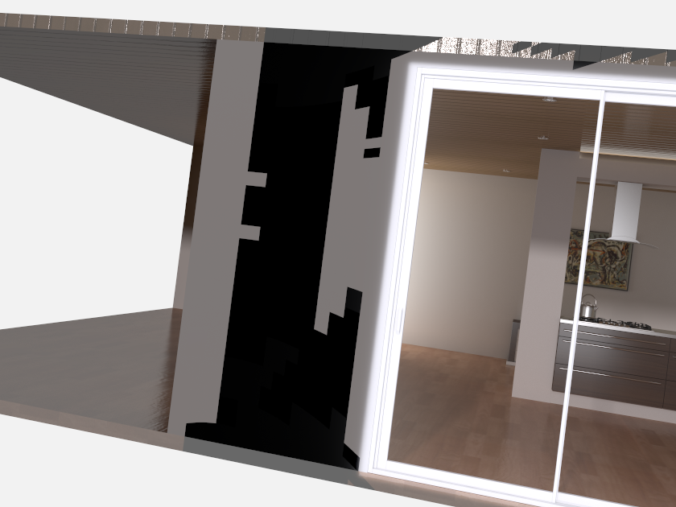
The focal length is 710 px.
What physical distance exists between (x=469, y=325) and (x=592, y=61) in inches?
270

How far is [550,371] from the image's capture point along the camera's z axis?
7586mm

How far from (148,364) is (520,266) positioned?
577 cm

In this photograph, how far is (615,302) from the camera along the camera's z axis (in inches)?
401

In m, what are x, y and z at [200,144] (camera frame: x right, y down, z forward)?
(-2.20, -1.75, 11.49)

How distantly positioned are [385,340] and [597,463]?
84.3 inches

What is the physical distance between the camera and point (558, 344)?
7.49 metres

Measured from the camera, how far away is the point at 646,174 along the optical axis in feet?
24.1

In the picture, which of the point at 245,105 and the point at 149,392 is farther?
the point at 149,392

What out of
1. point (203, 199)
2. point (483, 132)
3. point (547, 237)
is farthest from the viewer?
point (547, 237)

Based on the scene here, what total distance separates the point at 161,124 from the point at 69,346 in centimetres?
345

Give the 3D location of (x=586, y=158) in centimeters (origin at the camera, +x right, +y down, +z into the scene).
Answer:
(265, -101, 751)

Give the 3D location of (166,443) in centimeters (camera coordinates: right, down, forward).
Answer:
(-116, 128, 491)

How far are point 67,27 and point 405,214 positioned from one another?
2.82 m

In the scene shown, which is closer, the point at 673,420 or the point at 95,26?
the point at 95,26

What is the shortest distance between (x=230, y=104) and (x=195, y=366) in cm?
179

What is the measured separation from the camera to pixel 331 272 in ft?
15.2

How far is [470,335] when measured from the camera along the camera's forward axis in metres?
10.7

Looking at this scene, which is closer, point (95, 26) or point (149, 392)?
point (95, 26)

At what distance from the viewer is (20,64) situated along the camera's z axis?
6.70 meters

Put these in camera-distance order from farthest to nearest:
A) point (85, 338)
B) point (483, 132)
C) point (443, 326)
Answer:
point (443, 326), point (85, 338), point (483, 132)

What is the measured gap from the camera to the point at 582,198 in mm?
10308

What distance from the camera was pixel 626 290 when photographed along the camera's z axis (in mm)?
10121
